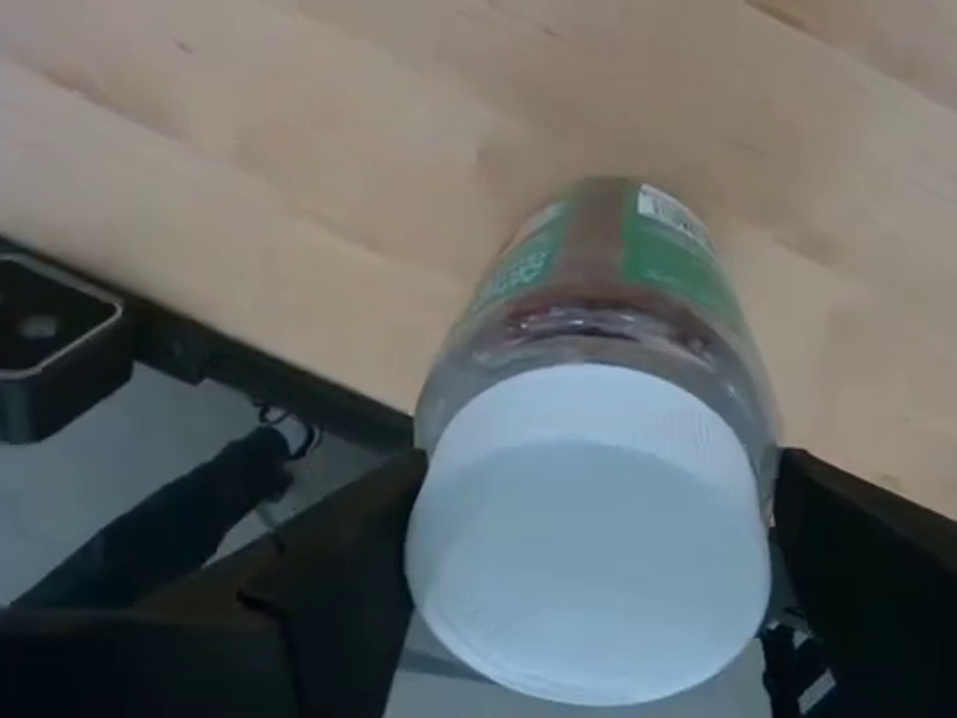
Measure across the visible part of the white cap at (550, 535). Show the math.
Physical size ~ 4.6 cm
Edges: (409, 535), (764, 535)
Size in the image = 764 - 409 = 355 px
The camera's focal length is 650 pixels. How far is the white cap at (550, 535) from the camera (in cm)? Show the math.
Distance from the camera = focal length * physical size / size in the image = 650 * 4.6 / 355 = 8.4 cm
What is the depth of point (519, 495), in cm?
8.0
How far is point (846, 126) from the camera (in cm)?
15.9
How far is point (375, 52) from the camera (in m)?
0.166
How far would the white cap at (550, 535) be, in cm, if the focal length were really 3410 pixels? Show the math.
Distance from the camera = focal length * physical size / size in the image = 3410 * 4.6 / 355 = 44.2 cm
